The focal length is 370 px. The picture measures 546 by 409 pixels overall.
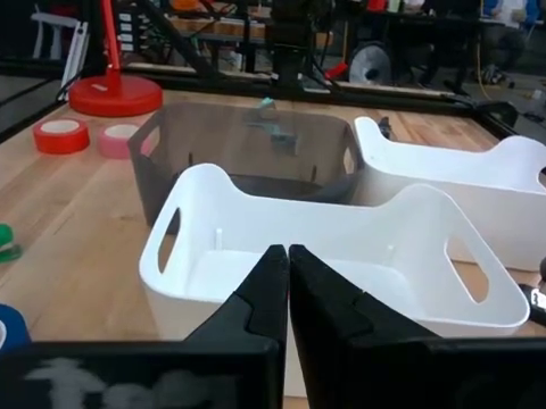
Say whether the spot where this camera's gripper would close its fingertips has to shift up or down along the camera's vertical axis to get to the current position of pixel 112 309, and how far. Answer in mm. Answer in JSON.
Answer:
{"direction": "down", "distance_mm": 55}

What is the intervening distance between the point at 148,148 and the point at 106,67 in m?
0.325

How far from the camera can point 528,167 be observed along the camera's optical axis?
1.301 ft

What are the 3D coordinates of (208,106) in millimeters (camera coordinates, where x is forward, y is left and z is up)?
(409, 72, 110)

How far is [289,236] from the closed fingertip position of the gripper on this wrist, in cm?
21.5

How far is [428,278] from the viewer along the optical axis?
10.98 inches

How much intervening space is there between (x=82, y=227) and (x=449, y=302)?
303mm

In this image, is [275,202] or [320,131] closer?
[275,202]

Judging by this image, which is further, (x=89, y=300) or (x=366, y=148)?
(x=366, y=148)

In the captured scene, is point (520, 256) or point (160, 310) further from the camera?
point (520, 256)

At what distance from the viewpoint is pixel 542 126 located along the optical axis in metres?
3.530

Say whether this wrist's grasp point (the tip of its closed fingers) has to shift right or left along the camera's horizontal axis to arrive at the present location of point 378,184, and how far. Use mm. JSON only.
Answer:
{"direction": "right", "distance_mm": 79}

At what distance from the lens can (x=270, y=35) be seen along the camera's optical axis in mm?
666

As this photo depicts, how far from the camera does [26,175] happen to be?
391mm

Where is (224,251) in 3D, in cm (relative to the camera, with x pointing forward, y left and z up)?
(31.6, 4.2, -4.0)

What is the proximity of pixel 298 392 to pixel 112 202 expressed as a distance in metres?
0.257

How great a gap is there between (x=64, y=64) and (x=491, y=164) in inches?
28.43

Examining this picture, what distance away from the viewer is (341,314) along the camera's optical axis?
6.7 centimetres

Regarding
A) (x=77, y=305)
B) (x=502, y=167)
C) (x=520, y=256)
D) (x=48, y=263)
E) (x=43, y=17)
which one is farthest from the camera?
(x=43, y=17)

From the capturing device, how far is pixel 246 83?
0.709 metres

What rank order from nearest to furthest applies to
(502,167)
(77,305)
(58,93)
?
(77,305) → (502,167) → (58,93)

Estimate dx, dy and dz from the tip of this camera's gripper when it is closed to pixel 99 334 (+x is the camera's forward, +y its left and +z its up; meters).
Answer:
(0.127, 0.121, -0.067)

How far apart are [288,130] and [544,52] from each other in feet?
15.997

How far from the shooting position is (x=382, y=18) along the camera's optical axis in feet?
12.177

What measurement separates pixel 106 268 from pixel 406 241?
240 mm

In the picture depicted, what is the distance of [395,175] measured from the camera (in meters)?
0.295

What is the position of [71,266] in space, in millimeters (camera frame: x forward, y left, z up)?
(284, 160, -49)
